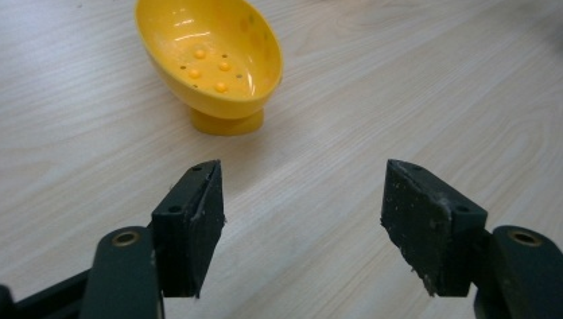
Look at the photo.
Between pixel [492, 49] and pixel [542, 15], how far is it (mm)? Roughly is fine.
Looks like 163 millimetres.

Estimate depth: pixel [457, 124]. Give it in mm. Roughly is fine.
Its depth is about 250 millimetres.

How far from the camera would you say pixel [499, 217] is (mm)? Roughly is fine.
Looks like 203 millimetres.

Kindly provide the distance between pixel [362, 42] and pixel [499, 217]. Give it in mm. Roughly is fine.
That's roughly 197 millimetres.

Depth reading at pixel [542, 15] (mm)? Roughly is fine.
The camera is 410 millimetres from pixel [542, 15].

how much further back is pixel [492, 49] compared to pixel [233, 117]
Give it in mm. Roughly is fine.
167 millimetres, approximately.

Say the depth of pixel [362, 42]. Give it in mm. Roughly is fine.
296 millimetres.

